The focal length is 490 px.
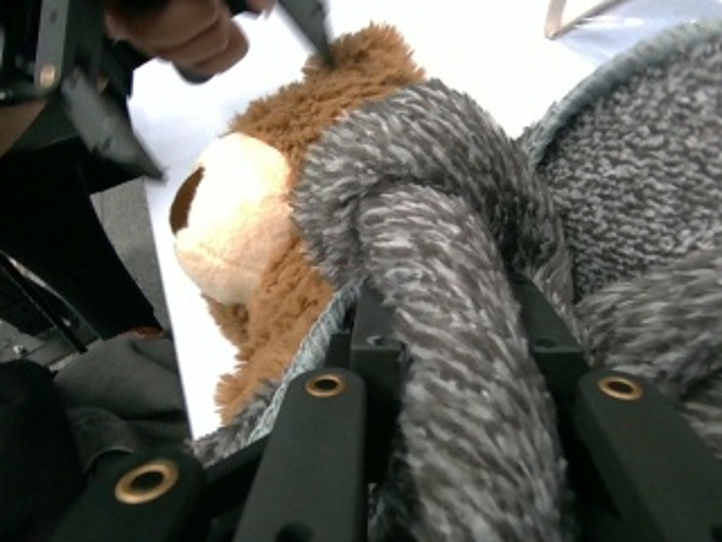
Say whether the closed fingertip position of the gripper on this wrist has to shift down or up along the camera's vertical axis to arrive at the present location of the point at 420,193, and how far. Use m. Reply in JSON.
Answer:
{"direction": "up", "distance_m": 0.021}

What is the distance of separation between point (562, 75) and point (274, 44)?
10.54 inches

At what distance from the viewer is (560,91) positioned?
0.978 ft

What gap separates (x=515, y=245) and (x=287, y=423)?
6.4cm

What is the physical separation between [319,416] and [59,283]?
0.54 m

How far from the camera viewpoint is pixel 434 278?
7.9 centimetres

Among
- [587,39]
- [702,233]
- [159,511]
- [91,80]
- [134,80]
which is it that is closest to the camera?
[159,511]

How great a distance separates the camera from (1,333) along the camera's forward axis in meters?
1.43

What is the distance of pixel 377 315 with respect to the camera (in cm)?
8.2

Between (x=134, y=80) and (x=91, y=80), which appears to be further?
(x=134, y=80)

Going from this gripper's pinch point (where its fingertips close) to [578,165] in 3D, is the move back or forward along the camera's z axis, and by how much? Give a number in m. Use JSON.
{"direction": "forward", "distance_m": 0.020}

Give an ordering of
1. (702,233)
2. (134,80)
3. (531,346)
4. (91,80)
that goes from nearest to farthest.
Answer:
(531,346), (702,233), (91,80), (134,80)

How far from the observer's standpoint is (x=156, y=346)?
40.7 cm

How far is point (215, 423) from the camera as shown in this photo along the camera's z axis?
0.24m

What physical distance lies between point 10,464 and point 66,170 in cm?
25.2

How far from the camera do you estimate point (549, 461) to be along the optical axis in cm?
6.4

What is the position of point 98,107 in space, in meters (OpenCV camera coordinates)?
(-0.093, -0.058, 0.179)

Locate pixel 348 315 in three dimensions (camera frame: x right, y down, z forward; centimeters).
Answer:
(-0.2, 0.8, 9.5)

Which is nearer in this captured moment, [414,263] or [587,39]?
[414,263]

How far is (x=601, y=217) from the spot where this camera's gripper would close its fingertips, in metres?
0.05

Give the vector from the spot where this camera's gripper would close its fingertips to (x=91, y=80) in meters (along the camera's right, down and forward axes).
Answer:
(-0.115, -0.077, 0.075)

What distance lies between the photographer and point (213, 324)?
277mm

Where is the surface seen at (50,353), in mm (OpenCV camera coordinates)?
(-799, 213, 1317)

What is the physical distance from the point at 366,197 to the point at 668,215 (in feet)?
0.25

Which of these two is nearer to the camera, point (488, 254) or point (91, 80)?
point (488, 254)

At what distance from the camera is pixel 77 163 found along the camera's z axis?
0.42 meters

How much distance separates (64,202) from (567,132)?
1.519 ft
